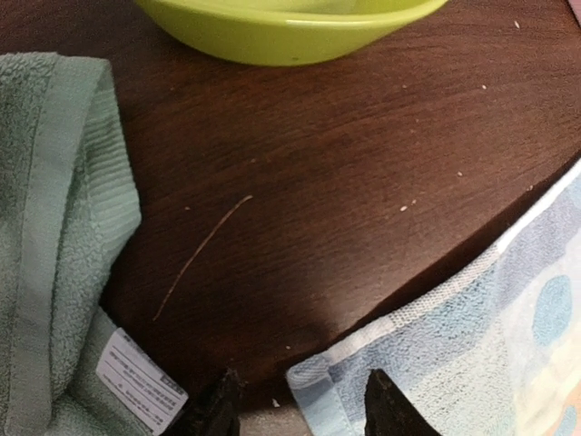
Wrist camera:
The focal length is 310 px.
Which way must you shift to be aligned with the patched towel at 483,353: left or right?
right

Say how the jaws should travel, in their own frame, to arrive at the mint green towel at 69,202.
left: 7 cm, up: 6 cm, forward: 1 cm

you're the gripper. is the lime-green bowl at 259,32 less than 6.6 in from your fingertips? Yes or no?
yes

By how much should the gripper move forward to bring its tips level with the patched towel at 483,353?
2 cm

